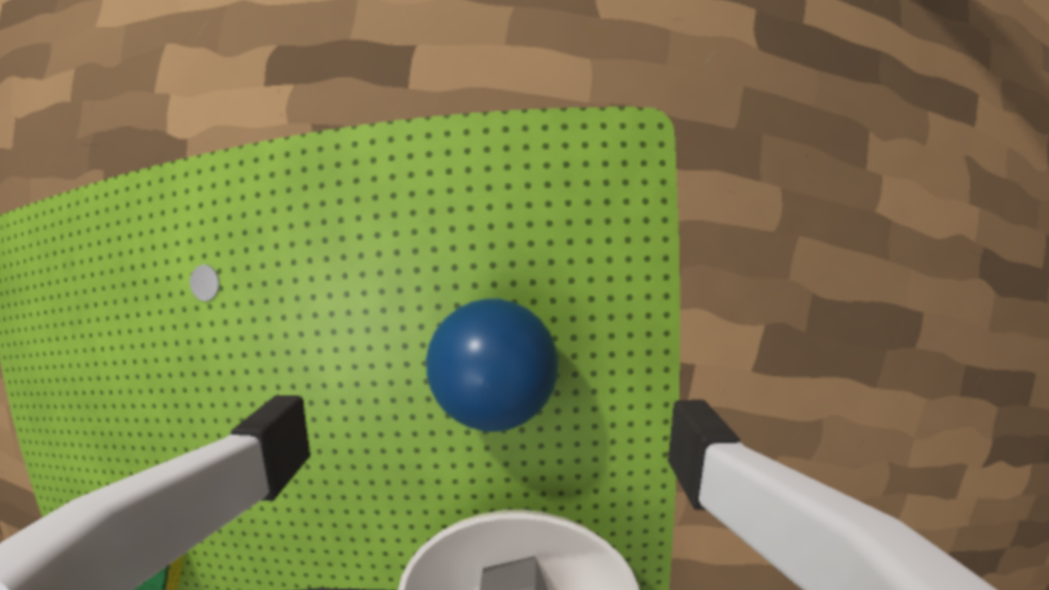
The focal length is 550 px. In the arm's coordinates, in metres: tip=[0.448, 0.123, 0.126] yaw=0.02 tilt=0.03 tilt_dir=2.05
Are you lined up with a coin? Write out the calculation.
Coin: at (204, 283)
Where the gripper would land: (507, 338)
Offset right in the image ≈ -0.201 m
Offset up in the image ≈ 0.024 m
Image right, in the arm's axes = (cos(yaw), sin(yaw)) = (cos(0.02), sin(0.02)) = (1.000, 0.020)
Image up, in the arm's axes = (-sin(yaw), cos(yaw)) = (-0.020, 1.000)
Move = offset right × image right + offset up × image up = -0.201 × (1.000, 0.020) + 0.024 × (-0.020, 1.000) = (-0.201, 0.020) m
New position = tip + move = (0.448, 0.123) + (-0.201, 0.020) = (0.247, 0.143) m
Length of the move = √((-0.201)² + 0.020²) = 0.202 m
Lined up (within 0.02 m)? 0.202 ≥ 0.02, so no
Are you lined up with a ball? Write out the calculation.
Ball: at (491, 365)
Where the gripper would land: (507, 338)
Offset right in the image ≈ -0.006 m
Offset up in the image ≈ -0.011 m
Image right, in the arm's axes = (cos(yaw), sin(yaw)) = (cos(0.02), sin(0.02)) = (1.000, 0.020)
Image up, in the arm's axes = (-sin(yaw), cos(yaw)) = (-0.020, 1.000)
Move = offset right × image right + offset up × image up = -0.006 × (1.000, 0.020) + (-0.011) × (-0.020, 1.000) = (-0.006, -0.011) m
New position = tip + move = (0.448, 0.123) + (-0.006, -0.011) = (0.442, 0.112) m
Length of the move = √((-0.006)² + (-0.011)²) = 0.013 m
Lined up (within 0.02 m)? 0.013 < 0.02, so yes
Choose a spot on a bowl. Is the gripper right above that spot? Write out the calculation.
Bowl: at (562, 562)
Where the gripper would land: (507, 338)
Offset right in the image ≈ 0.033 m
Offset up in the image ≈ -0.162 m
Image right, in the arm's axes = (cos(yaw), sin(yaw)) = (cos(0.02), sin(0.02)) = (1.000, 0.020)
Image up, in the arm's axes = (-sin(yaw), cos(yaw)) = (-0.020, 1.000)
Move = offset right × image right + offset up × image up = 0.033 × (1.000, 0.020) + (-0.162) × (-0.020, 1.000) = (0.036, -0.161) m
New position = tip + move = (0.448, 0.123) + (0.036, -0.161) = (0.484, -0.038) m
Length of the move = √(0.036² + (-0.161)²) = 0.165 m
Lined up (within 0.02 m)? 0.165 ≥ 0.02, so no
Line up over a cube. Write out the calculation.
Cube: at (516, 589)
Where the gripper would land: (507, 338)
Offset right in the image ≈ 0.004 m
Offset up in the image ≈ -0.159 m
Image right, in the arm's axes = (cos(yaw), sin(yaw)) = (cos(0.02), sin(0.02)) = (1.000, 0.020)
Image up, in the arm's axes = (-sin(yaw), cos(yaw)) = (-0.020, 1.000)
Move = offset right × image right + offset up × image up = 0.004 × (1.000, 0.020) + (-0.159) × (-0.020, 1.000) = (0.007, -0.159) m
New position = tip + move = (0.448, 0.123) + (0.007, -0.159) = (0.455, -0.036) m
Length of the move = √(0.007² + (-0.159)²) = 0.159 m
Lined up before the move (within 0.02 m)? 0.159 ≥ 0.02, so no
